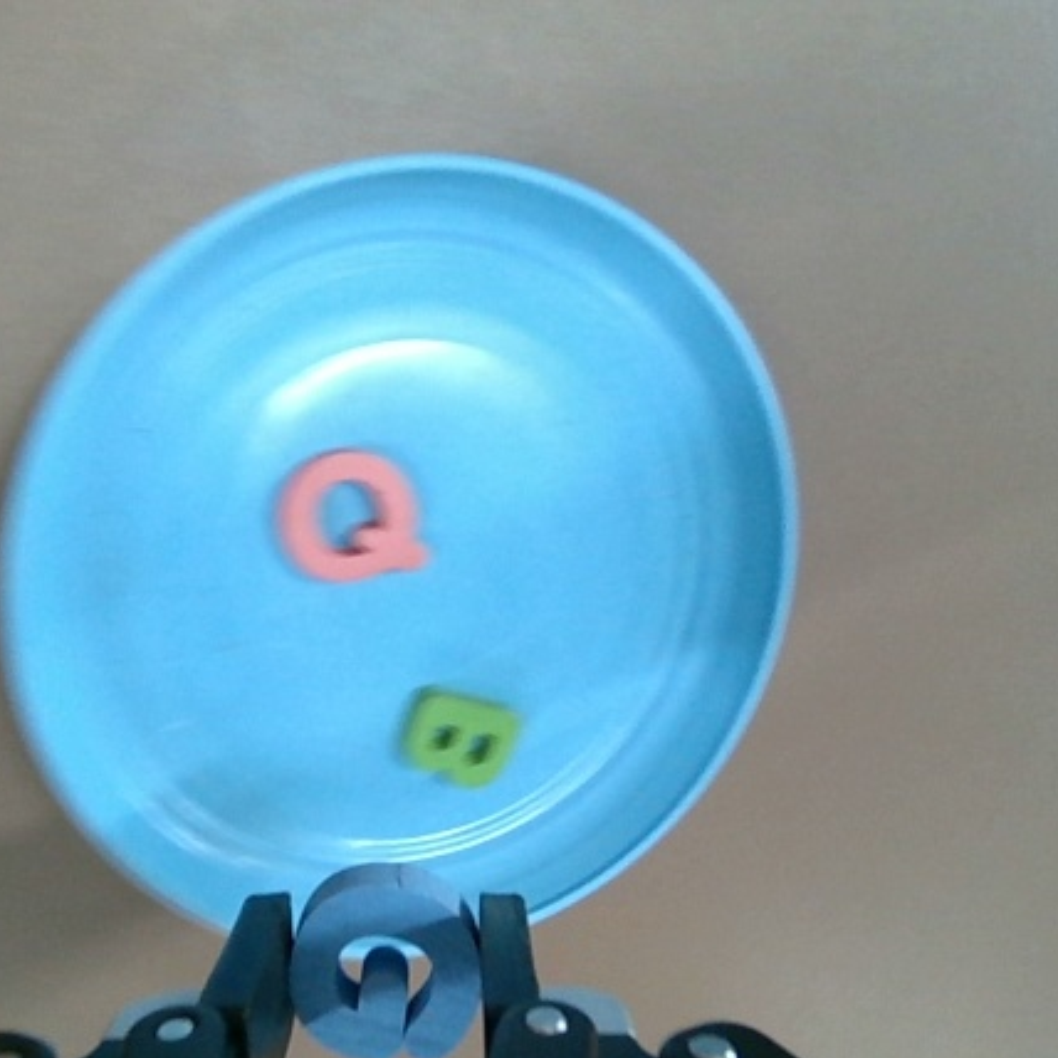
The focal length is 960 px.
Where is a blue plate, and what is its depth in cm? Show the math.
Location: (458, 327)
Endpoints: (1, 551), (794, 526)
Apparent size = √((794 − 1)² + (551 − 526)²) = 793 px
Actual size ≈ 19.4 cm
Depth = focal length × actual size / apparent size = 960 × 19.4 / 793 = 23.5 cm
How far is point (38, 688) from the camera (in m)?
0.206
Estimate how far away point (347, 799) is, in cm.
25.5
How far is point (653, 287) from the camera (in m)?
0.233
